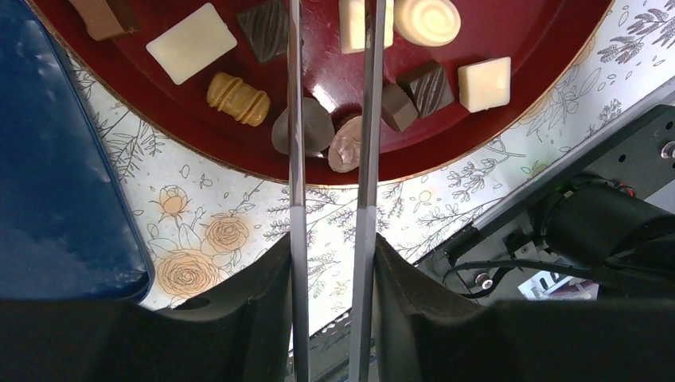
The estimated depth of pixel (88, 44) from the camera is 14.9cm.
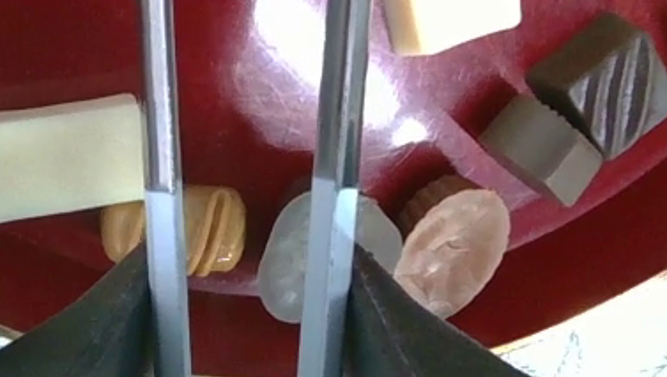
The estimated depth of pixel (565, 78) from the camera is 17.8cm.
